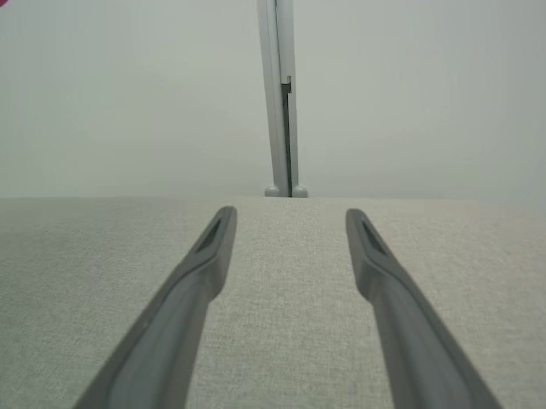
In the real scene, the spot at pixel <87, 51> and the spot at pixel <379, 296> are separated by 806 millimeters, point to point.
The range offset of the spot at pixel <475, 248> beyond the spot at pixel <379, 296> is 193 millimeters.
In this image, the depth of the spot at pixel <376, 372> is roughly 173 millimeters.
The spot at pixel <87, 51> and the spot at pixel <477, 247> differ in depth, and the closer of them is the spot at pixel <477, 247>.
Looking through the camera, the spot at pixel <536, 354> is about 168 millimeters away.
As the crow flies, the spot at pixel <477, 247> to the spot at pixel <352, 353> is 184 millimeters.
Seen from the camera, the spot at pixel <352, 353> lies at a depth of 186 millimeters.
